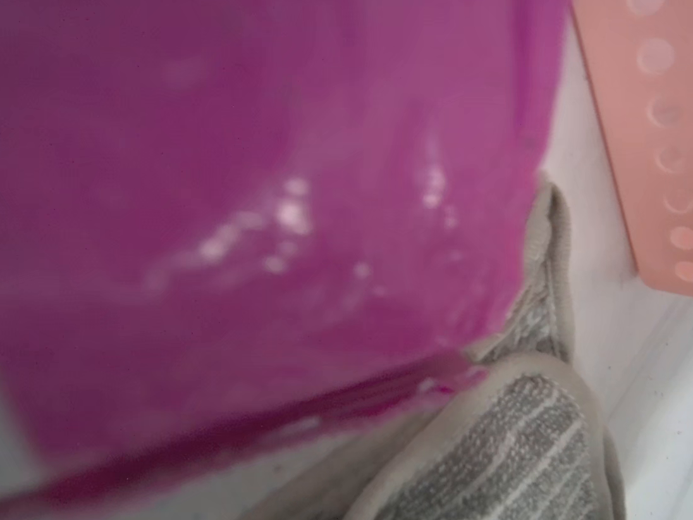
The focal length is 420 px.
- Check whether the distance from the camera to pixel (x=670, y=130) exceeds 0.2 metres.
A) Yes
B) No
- B) No
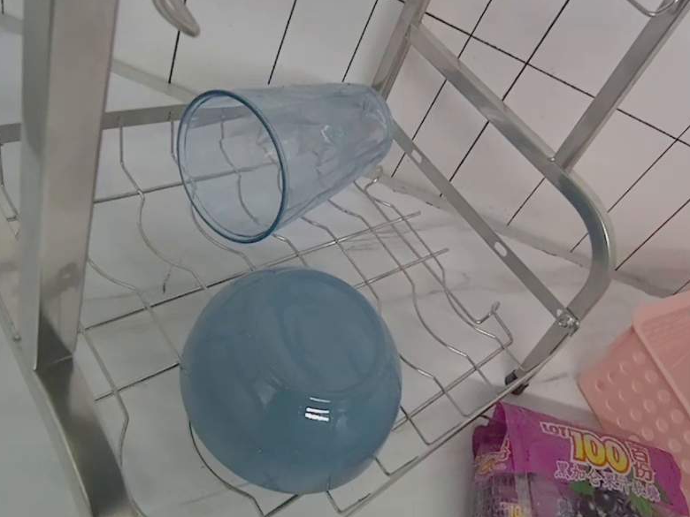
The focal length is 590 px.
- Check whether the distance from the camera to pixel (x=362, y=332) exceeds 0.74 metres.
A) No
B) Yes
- A) No
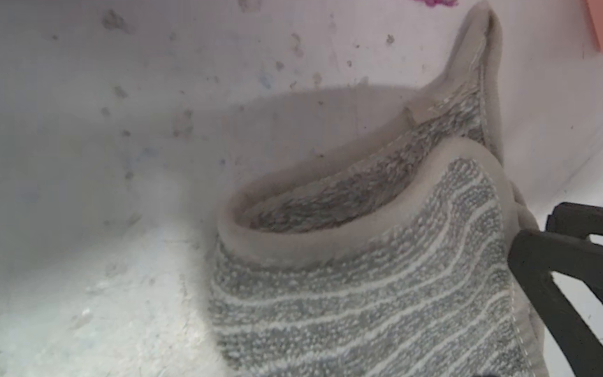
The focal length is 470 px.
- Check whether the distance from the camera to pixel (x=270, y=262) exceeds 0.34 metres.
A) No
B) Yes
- A) No
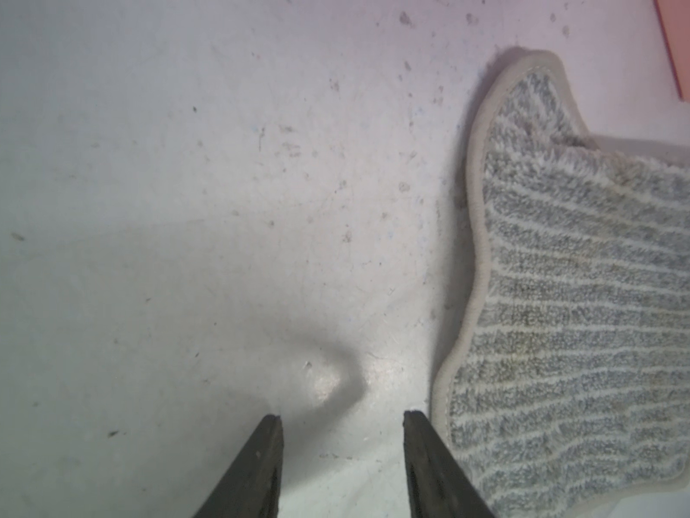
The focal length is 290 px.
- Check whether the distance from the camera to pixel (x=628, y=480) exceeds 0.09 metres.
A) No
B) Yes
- B) Yes
